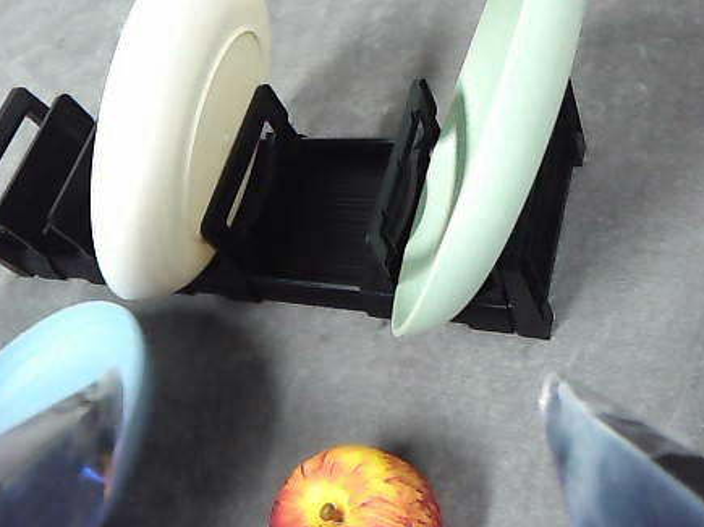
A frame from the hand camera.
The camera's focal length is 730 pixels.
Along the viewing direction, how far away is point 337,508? 12.0 in
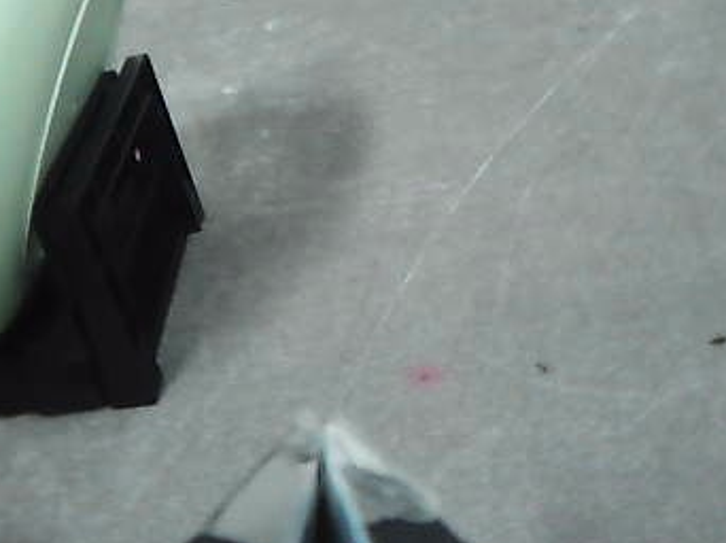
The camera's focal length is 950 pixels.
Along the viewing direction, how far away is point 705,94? 16.2 in
